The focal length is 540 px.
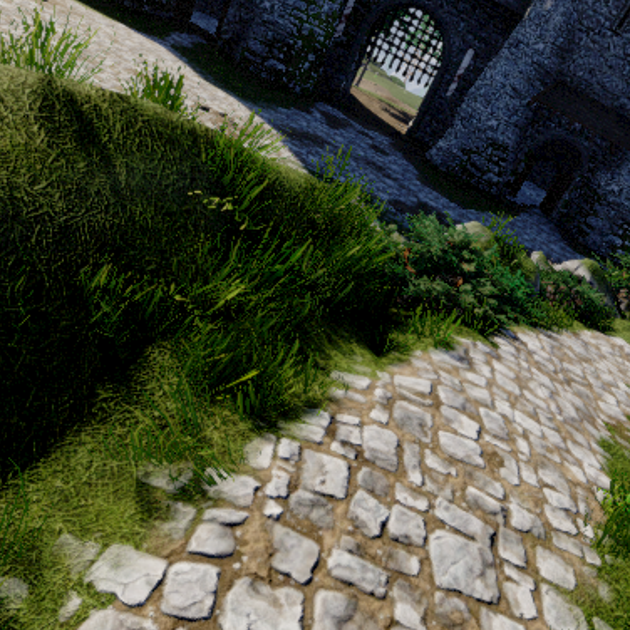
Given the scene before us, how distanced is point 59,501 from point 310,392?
1880 mm

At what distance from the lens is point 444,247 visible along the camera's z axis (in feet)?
25.4

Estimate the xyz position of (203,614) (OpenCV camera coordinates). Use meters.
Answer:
(-0.51, 1.46, 2.98)

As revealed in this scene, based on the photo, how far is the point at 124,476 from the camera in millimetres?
3550

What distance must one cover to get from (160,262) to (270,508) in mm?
2133

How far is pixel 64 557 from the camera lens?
10.1ft

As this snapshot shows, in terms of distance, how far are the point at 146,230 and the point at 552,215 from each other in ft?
90.6

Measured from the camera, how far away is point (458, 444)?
4.56 m

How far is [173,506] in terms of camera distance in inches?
136

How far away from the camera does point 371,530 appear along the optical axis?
3595 mm

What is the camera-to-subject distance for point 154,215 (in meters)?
4.69

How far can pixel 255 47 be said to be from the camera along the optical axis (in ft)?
86.4

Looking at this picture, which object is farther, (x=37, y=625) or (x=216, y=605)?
(x=216, y=605)

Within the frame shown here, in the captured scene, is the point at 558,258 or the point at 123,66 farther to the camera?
the point at 558,258

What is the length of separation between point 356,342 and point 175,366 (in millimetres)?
2071

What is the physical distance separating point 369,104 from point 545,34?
13.8m

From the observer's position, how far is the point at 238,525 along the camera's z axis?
3.37m

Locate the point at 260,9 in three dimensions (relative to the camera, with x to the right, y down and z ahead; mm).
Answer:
(-2598, -15078, 25671)

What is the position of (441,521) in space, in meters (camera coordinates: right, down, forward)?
(0.91, 1.43, 3.84)

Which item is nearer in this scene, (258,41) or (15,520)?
(15,520)

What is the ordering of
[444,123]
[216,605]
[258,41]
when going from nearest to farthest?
[216,605] < [258,41] < [444,123]

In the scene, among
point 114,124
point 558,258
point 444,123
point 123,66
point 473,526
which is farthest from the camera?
point 444,123

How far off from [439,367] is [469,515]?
6.32 ft
